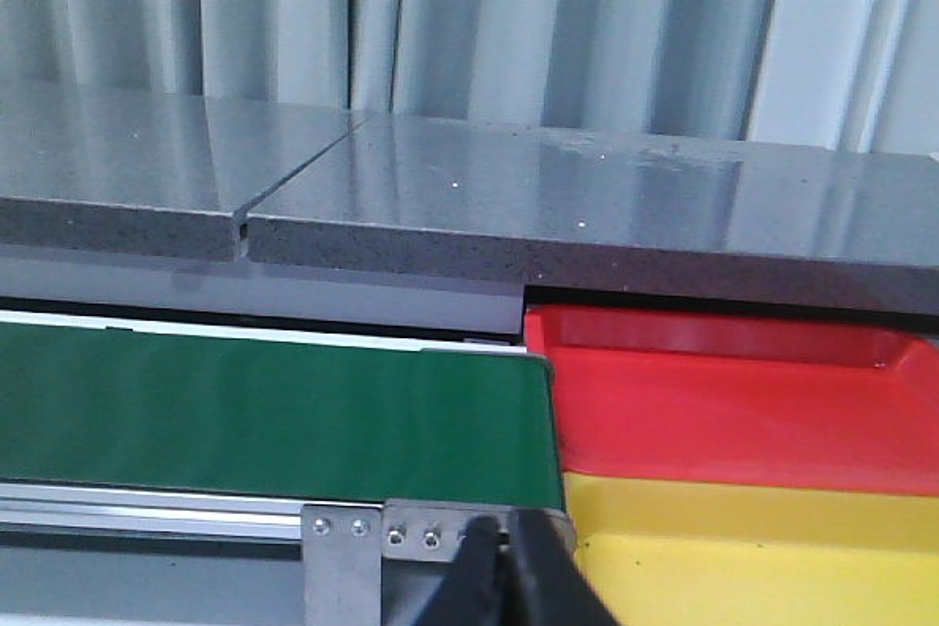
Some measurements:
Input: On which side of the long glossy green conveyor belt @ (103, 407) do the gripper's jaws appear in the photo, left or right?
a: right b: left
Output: a: right
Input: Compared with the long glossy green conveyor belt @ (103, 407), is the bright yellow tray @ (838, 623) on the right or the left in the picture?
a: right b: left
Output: a: right
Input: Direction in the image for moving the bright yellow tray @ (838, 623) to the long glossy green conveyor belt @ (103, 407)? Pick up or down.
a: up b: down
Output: a: up
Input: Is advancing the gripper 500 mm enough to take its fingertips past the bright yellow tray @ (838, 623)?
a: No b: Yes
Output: b: Yes
